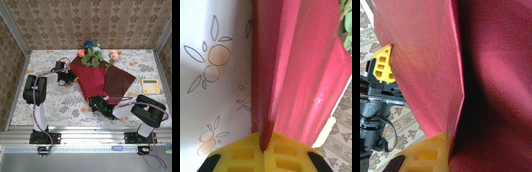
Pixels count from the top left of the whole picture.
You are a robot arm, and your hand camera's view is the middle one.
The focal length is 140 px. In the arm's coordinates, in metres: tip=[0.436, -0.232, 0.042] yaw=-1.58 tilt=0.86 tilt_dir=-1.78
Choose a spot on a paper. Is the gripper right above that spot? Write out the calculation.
Paper: at (299, 71)
Going straight down, the gripper lands at: (239, 119)
Error right in the image ≈ 0.066 m
Error up in the image ≈ 0.018 m
Image right, in the arm's axes = (cos(yaw), sin(yaw)) = (cos(-1.58), sin(-1.58)) = (-0.009, -1.000)
Image up, in the arm's axes = (-sin(yaw), cos(yaw)) = (1.000, -0.009)
Move = error right * image right + error up * image up = 0.066 * (-0.009, -1.000) + 0.018 * (1.000, -0.009) = (0.017, -0.066) m
Goal = tip + move = (0.436, -0.232) + (0.017, -0.066) = (0.453, -0.298) m
Distance to move = sqrt(0.017^2 + (-0.066)^2) = 0.068 m
Lined up (within 0.02 m)? 0.068 >= 0.02, so no
